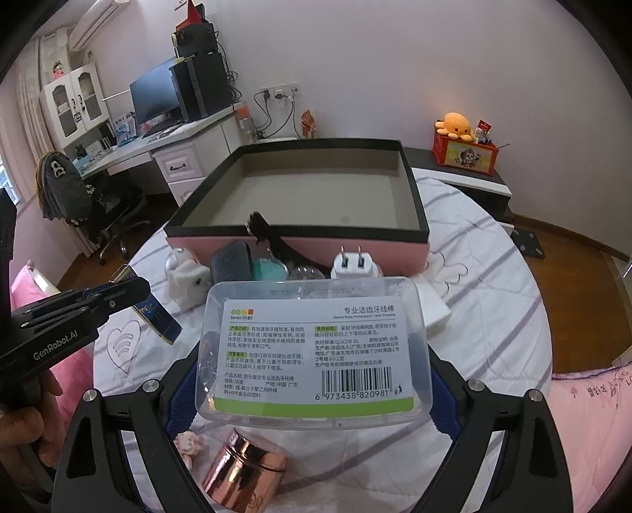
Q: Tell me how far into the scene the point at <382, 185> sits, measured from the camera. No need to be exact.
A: 34 cm
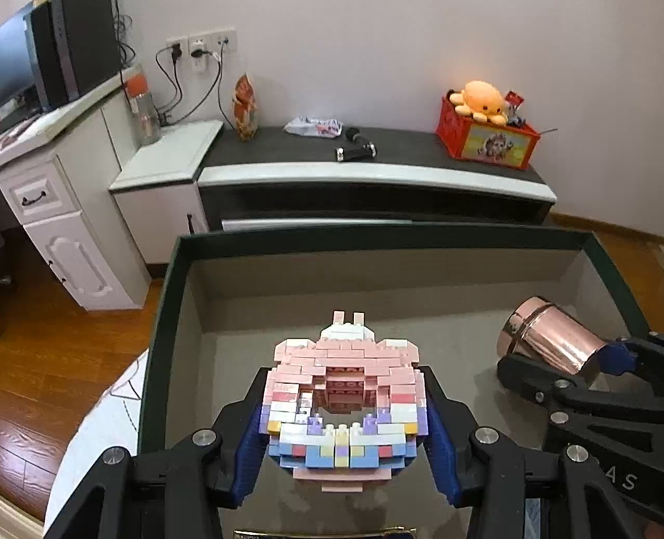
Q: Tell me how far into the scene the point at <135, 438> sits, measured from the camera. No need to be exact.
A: 14 cm
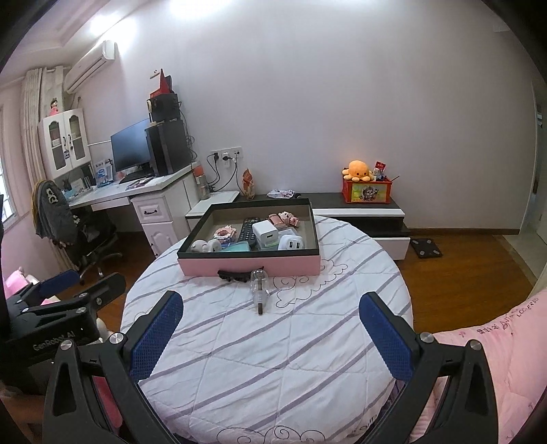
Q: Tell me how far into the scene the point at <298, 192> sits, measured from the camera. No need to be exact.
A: 161 cm
